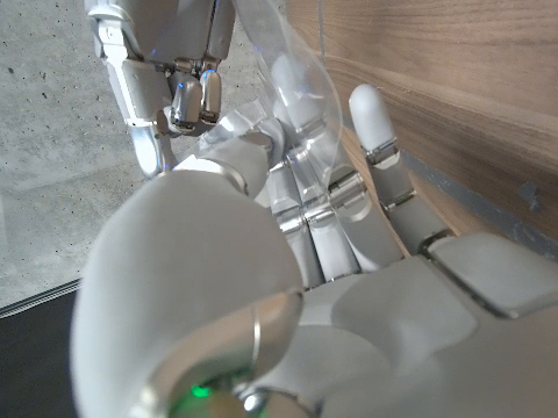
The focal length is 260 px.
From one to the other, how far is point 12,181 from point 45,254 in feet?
0.67

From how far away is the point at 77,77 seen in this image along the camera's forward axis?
629 mm

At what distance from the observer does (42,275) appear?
82.7 cm

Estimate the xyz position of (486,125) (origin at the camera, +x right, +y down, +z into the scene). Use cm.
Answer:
(17.2, -6.3, 19.6)

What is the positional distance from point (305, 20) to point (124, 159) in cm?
54.4

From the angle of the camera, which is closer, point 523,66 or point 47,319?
point 523,66

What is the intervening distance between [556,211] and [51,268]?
1.08 metres

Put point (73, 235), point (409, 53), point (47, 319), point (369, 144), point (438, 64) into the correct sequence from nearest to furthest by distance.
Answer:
point (369, 144) → point (438, 64) → point (409, 53) → point (47, 319) → point (73, 235)

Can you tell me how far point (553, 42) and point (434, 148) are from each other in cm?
12.2

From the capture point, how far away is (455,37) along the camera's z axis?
207mm

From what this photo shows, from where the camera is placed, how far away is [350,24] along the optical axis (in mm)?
366

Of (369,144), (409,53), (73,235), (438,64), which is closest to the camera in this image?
(369,144)

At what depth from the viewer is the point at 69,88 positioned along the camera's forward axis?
0.64 m

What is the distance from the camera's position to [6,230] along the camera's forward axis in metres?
0.75

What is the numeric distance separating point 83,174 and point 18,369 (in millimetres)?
402

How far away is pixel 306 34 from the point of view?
54.1 centimetres

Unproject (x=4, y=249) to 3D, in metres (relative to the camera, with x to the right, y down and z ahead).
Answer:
(-0.711, 0.098, 0.769)

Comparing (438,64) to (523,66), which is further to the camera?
(438,64)

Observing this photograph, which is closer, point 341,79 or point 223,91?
point 341,79

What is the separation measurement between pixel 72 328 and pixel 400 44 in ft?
2.61

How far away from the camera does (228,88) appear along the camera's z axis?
0.69m

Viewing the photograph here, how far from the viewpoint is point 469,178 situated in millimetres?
224

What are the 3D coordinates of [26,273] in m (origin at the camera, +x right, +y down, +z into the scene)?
(-0.699, 0.168, 0.813)
